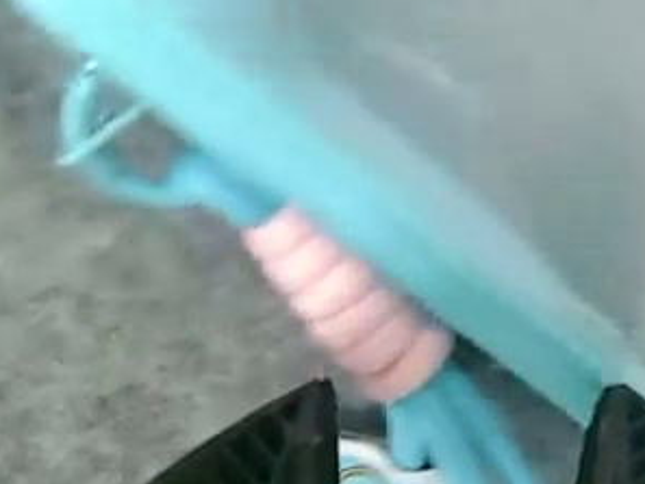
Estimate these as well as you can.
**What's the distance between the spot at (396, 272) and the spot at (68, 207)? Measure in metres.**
roughly 0.046 metres

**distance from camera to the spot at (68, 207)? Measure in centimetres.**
roughly 13.8 centimetres

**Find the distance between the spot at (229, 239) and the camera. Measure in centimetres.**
roughly 13.7 centimetres

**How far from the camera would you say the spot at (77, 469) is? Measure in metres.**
roughly 0.161 metres

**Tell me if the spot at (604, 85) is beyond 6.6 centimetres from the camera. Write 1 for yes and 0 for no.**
1

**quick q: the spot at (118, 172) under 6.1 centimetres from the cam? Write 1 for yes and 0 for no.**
0

